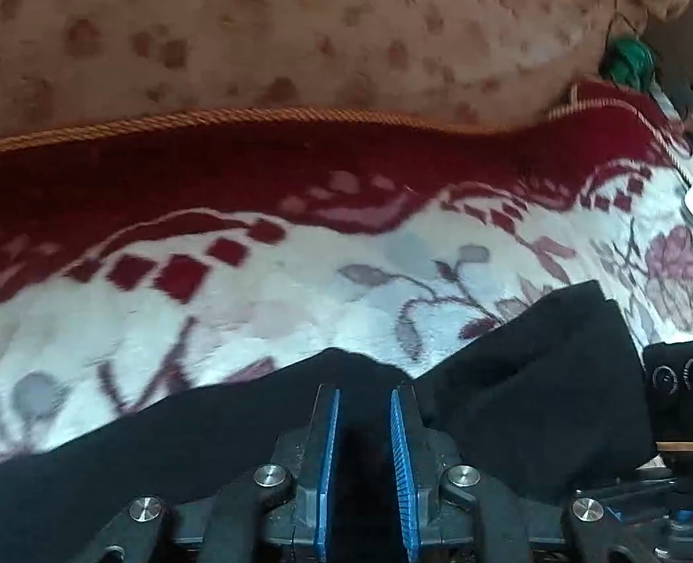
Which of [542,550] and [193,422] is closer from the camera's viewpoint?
[542,550]

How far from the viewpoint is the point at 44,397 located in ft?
0.457

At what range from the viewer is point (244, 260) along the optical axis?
22.8 centimetres

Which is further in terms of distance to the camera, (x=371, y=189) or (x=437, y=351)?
(x=371, y=189)

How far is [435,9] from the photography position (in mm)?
326

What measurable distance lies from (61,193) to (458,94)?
378mm

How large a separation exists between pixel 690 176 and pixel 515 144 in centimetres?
30.7

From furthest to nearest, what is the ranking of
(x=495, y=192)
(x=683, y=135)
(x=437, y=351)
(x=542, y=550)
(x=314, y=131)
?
(x=683, y=135)
(x=495, y=192)
(x=314, y=131)
(x=437, y=351)
(x=542, y=550)

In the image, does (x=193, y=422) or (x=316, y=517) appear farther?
(x=193, y=422)

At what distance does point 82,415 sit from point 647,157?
2.161 ft

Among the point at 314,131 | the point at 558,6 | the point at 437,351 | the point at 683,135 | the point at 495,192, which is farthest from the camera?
the point at 683,135

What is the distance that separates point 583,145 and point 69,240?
0.579 meters

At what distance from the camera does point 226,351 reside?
187 mm

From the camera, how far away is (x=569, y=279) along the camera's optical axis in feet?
1.074

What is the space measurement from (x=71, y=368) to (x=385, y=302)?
0.175m

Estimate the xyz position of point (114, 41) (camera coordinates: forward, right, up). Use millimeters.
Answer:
(198, -150, 156)

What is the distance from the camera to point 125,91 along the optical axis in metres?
0.220

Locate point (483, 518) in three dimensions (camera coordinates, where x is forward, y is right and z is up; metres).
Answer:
(0.062, 0.025, -0.043)

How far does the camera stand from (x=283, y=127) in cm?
30.0

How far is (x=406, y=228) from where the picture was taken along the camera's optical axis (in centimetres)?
28.8

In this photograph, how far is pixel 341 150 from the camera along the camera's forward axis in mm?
328

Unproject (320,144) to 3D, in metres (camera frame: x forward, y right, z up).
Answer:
(0.320, -0.022, 0.112)

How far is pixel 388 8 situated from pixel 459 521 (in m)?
0.368
